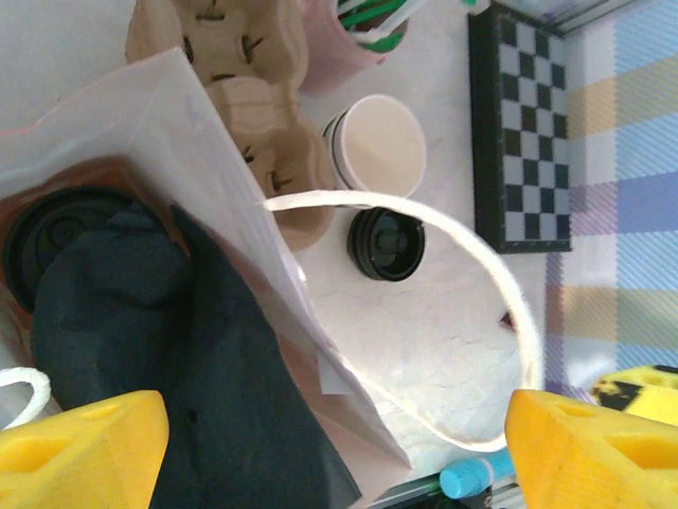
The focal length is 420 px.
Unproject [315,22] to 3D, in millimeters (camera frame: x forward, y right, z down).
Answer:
(376, -16, -212)

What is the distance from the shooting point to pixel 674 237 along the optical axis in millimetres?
608

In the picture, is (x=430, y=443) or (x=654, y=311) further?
(x=654, y=311)

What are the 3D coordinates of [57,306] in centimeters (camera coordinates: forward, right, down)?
(20.6, -13.8, 2.6)

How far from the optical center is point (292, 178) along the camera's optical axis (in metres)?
0.33

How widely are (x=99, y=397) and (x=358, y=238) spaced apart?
307 mm

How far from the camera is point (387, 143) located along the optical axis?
0.39m

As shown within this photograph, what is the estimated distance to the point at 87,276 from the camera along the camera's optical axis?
0.22m

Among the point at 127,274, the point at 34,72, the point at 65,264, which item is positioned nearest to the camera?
the point at 65,264

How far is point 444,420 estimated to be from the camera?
57.0 cm

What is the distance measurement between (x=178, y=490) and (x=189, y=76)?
0.631ft

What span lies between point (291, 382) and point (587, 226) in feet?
2.30

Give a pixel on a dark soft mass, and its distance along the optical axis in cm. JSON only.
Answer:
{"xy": [159, 349], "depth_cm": 23.9}

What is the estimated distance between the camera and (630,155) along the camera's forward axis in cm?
66.1

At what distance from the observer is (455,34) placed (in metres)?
0.59

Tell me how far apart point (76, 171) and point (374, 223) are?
0.29 m

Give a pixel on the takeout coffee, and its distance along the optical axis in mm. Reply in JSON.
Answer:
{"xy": [59, 239], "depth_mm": 232}

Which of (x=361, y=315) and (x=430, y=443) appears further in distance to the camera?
(x=430, y=443)

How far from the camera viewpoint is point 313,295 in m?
0.47
